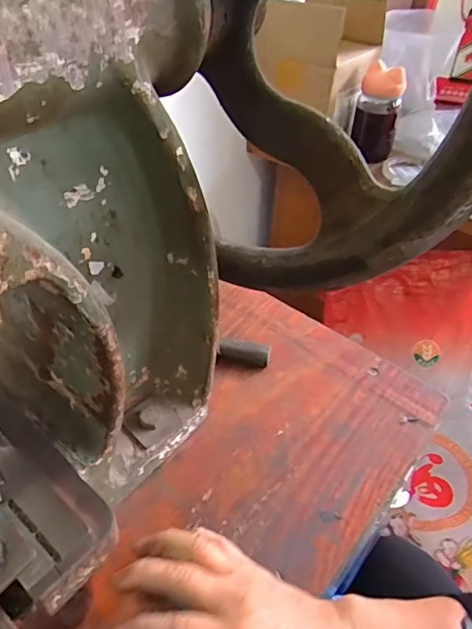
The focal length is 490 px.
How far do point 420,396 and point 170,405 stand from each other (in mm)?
239

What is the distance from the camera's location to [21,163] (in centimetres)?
25.1

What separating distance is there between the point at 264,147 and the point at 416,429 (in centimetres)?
28.5

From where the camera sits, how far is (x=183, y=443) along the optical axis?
42.7 cm

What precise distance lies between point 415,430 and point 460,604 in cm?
14.9

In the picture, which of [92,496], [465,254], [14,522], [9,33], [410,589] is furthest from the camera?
[465,254]

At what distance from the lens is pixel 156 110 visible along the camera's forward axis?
263 mm

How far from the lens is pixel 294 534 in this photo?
0.38 meters

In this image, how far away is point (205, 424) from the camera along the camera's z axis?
444mm

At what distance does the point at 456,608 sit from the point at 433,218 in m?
0.25

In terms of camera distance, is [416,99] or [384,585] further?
[416,99]

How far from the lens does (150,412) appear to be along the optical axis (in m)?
0.42

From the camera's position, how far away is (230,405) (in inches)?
18.21

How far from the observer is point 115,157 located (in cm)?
29.9

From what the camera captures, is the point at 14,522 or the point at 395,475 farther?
the point at 395,475

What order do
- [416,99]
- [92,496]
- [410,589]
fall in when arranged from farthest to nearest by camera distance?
1. [416,99]
2. [410,589]
3. [92,496]

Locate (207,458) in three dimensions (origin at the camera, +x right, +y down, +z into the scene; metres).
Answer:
(-0.024, 0.122, 0.423)

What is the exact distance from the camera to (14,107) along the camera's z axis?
0.678 ft

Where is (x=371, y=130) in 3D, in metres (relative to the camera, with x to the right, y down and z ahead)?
(0.222, -0.302, 0.805)

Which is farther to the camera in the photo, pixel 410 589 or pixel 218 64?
pixel 410 589

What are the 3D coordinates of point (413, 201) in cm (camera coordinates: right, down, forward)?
(9.9, -6.3, 27.7)

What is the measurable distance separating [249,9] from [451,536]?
0.84m

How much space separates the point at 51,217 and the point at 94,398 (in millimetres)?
122
